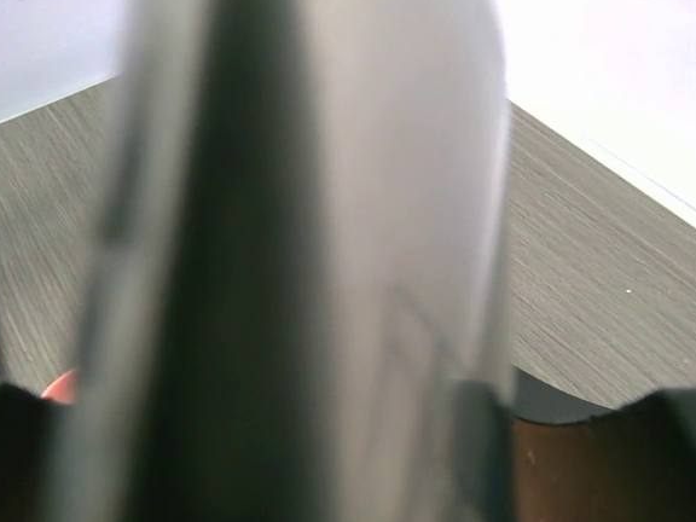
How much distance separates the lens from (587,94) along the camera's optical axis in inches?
16.05

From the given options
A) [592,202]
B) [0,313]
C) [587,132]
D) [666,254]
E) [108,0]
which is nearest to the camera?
[0,313]

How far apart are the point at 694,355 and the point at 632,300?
5.0 centimetres

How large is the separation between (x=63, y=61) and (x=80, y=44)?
0.024m

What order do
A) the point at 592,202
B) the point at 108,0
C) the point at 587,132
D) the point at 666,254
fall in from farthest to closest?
1. the point at 108,0
2. the point at 587,132
3. the point at 592,202
4. the point at 666,254

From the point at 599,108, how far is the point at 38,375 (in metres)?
0.472

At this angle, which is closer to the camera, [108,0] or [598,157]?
[598,157]

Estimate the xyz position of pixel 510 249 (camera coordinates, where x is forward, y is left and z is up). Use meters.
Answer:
(0.345, -0.120, 0.008)

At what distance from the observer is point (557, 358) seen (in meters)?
0.300

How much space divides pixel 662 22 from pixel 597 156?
0.348ft

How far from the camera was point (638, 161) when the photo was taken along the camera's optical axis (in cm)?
39.3

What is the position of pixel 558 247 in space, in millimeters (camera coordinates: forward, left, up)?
(348, -157, 10)

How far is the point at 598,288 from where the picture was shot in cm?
32.9

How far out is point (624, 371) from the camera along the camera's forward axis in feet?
0.969

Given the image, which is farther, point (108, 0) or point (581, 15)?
point (108, 0)

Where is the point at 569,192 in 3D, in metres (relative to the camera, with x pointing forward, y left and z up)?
(0.377, -0.179, 0.055)

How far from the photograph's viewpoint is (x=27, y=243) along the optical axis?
1.139 feet

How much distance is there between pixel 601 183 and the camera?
15.09 inches

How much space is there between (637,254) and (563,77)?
0.581ft

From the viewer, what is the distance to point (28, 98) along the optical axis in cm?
44.6

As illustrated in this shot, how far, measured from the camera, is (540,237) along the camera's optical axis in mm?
353

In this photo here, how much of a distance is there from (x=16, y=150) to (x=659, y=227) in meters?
0.526

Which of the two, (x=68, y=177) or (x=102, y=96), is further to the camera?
(x=102, y=96)
